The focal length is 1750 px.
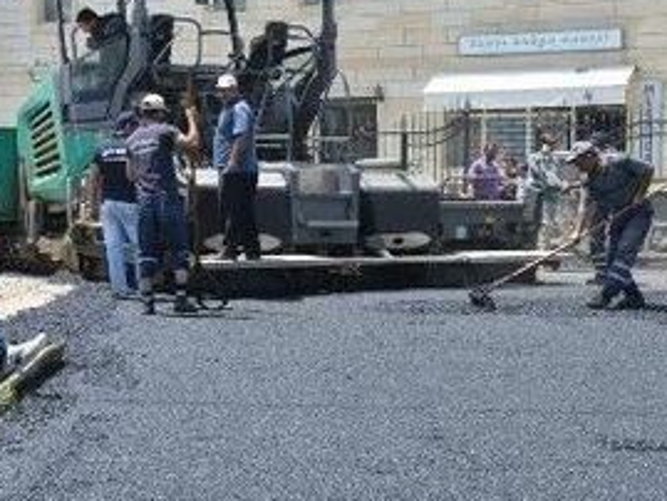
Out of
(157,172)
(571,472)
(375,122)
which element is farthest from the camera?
(375,122)

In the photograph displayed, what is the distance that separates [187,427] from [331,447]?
2.29 feet

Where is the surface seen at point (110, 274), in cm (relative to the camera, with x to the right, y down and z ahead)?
(-150, 16, 1177)

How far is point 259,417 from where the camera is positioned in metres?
7.51

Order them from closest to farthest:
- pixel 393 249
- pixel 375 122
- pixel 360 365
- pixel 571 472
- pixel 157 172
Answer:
pixel 571 472 < pixel 360 365 < pixel 157 172 < pixel 393 249 < pixel 375 122

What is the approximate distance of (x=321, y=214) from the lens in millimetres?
12275

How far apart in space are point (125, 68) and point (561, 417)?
5.88 m

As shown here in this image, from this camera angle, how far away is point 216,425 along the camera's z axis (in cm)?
732

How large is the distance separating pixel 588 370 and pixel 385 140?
11316 millimetres

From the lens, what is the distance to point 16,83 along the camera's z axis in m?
33.5

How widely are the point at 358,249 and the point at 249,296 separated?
3.63 ft

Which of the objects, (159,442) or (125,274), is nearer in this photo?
(159,442)

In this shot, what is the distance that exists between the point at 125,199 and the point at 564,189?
7084mm

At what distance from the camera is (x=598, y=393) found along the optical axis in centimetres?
837

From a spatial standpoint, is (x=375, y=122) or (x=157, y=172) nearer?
(x=157, y=172)

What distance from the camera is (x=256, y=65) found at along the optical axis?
13.2 metres

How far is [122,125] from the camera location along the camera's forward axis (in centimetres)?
1206

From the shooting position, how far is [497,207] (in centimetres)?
1379

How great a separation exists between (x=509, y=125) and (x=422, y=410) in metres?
21.3

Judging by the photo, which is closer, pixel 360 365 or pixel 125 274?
pixel 360 365

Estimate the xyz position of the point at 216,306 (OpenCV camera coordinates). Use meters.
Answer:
(-0.74, 0.36, 11.17)

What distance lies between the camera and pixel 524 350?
9647 millimetres

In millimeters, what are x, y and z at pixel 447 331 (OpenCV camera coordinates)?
(660, 469, 10327)
